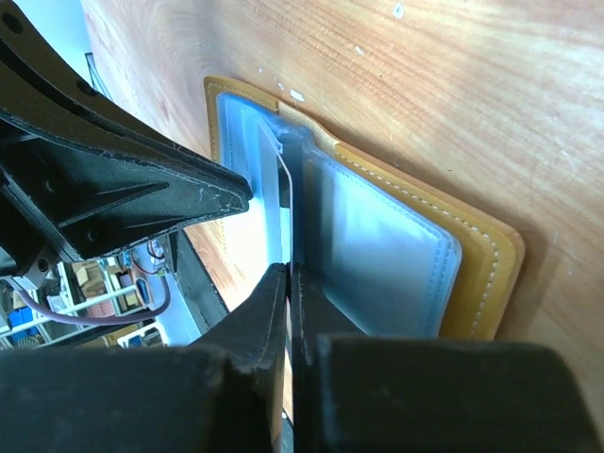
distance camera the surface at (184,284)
I'd say 42.8 centimeters.

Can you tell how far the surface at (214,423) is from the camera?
Estimated at 3.4 centimeters.

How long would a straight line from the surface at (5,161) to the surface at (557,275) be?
I get 17.4 centimeters.

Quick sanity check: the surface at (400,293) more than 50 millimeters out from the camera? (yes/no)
Yes.

